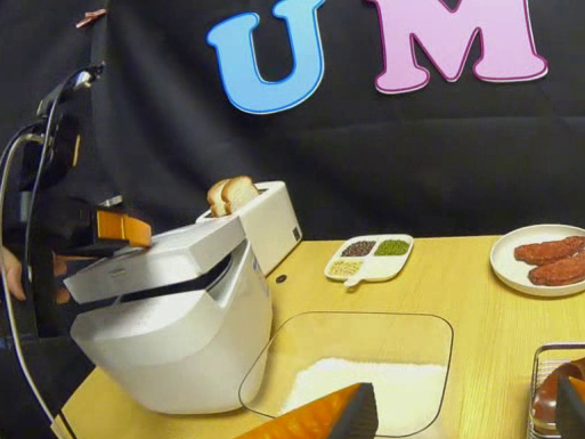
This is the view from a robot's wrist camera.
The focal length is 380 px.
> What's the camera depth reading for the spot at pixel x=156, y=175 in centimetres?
101.7 cm
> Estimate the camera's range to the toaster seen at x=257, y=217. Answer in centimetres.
75.7 cm
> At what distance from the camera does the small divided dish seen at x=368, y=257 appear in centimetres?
68.7 cm
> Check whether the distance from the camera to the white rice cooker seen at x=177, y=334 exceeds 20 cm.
Yes
